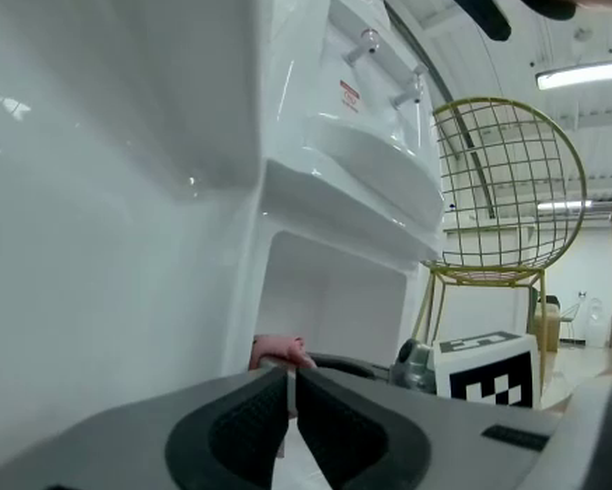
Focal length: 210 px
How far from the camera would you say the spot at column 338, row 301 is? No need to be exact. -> Roughly 15 in from the viewpoint.
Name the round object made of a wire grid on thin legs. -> A wire basket chair
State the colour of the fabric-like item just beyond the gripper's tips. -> It is pink.
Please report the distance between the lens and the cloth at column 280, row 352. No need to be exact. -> Its depth is about 6 in.
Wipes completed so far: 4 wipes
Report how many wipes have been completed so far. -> 4 wipes have been completed so far.
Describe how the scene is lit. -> Bright overhead fluorescent lighting
